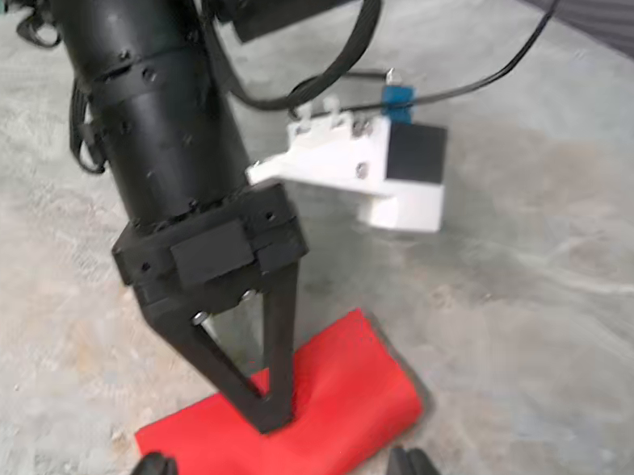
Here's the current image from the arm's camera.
I want to know how far the red paper at (334, 426) is from the camera. (Unit: inches) No need to be exact.
It's about 10 inches away.
Out of pixel (8, 413) and pixel (107, 252), which one is the farther away?
Pixel (107, 252).
Is pixel (480, 136) less than 31 inches out from the lens?
Yes.
Give me the range from the camera to pixel (36, 316). (Unit: inches) No need to be exact.
I'd estimate 12 inches.
What's the 3D distance pixel (36, 316) to the red paper at (334, 426)? (Unit: inches) No need to be exact.
The distance is about 7 inches.
distance camera pixel (173, 373)
(Unit: inches) No need to be exact.
11 inches or so.
So how far away from us is pixel (546, 418) in this picture? (Unit: inches) No need to be exact.
Approximately 11 inches.
